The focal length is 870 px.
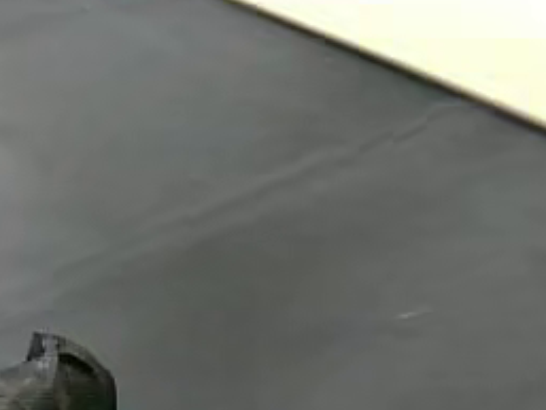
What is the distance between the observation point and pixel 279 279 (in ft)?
0.855

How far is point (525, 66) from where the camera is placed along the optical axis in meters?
0.342

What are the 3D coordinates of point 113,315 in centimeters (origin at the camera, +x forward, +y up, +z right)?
(24.7, -3.2, -4.5)

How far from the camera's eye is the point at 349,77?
0.383 metres

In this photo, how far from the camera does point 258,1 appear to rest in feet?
1.509

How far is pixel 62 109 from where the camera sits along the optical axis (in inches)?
14.24

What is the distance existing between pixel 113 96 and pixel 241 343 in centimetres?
16.9

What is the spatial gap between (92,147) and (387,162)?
0.111 metres

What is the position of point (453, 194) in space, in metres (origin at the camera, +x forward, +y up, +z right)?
(0.300, 0.003, 0.063)

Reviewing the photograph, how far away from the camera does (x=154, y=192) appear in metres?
0.306

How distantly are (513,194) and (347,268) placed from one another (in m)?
0.073

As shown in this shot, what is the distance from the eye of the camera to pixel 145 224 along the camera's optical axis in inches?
11.39

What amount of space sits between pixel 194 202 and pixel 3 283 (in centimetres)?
6.9

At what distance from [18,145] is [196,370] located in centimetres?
15.1

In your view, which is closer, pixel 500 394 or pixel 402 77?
pixel 500 394

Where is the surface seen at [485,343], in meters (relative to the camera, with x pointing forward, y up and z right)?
(0.232, -0.038, 0.058)

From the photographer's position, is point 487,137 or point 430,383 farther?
point 487,137

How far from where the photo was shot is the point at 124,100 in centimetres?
36.8

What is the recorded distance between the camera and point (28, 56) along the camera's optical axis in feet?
1.343

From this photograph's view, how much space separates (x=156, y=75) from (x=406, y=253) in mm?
166

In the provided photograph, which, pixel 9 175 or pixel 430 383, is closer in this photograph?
pixel 430 383
